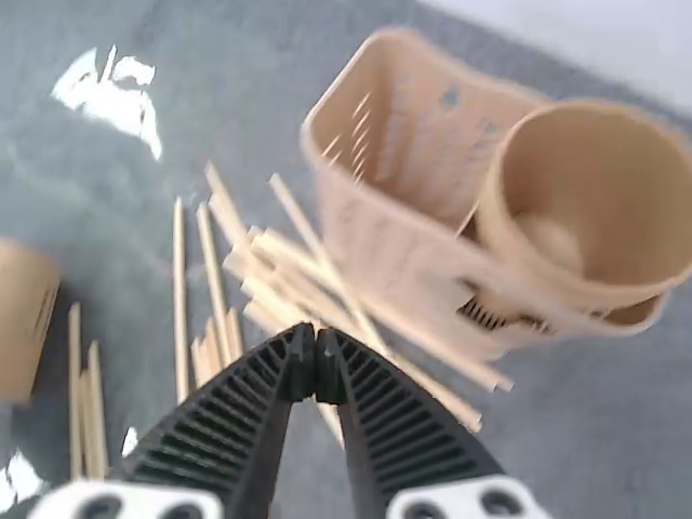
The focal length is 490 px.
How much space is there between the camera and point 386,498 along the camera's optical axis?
0.256 feet

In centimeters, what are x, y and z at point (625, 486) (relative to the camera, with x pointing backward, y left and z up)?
(-30.3, -17.6, -14.3)

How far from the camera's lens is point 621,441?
1.019 ft

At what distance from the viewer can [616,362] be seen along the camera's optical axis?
1.066 ft

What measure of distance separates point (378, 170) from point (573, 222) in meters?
0.124

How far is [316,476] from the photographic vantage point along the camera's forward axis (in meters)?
0.303

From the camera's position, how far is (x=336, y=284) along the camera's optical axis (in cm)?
33.5

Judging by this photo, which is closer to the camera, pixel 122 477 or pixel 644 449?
pixel 122 477

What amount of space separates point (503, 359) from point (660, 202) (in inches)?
6.51

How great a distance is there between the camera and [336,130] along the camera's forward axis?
0.731 feet

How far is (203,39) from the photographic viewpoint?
394mm

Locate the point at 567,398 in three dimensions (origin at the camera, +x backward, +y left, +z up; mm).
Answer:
(-318, -146, -93)

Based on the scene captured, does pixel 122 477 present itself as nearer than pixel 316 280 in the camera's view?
Yes

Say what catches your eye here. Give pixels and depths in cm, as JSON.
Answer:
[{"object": "slotted basket", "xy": [378, 233], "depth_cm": 22.1}]

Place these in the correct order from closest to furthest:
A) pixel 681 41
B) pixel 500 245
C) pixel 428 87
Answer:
1. pixel 500 245
2. pixel 428 87
3. pixel 681 41

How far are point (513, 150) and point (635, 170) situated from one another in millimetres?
48

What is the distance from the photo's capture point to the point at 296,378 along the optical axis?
0.117m

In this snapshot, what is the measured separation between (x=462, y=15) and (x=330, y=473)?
1.174 ft
